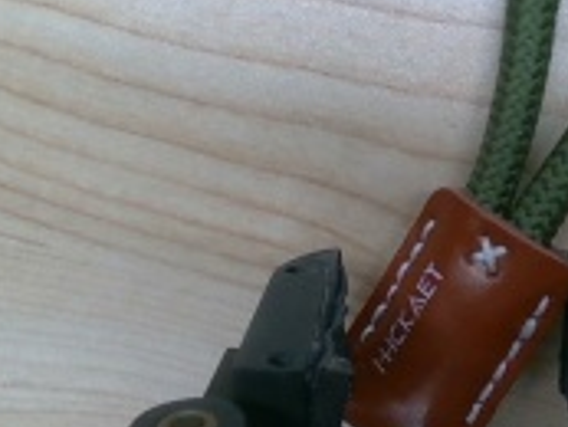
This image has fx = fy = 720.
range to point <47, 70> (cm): 12.2
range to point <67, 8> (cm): 12.0
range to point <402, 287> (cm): 8.6
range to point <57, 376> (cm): 13.0
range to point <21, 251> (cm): 12.8
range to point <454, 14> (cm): 10.4
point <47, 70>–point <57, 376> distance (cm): 5.1
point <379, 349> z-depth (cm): 8.8
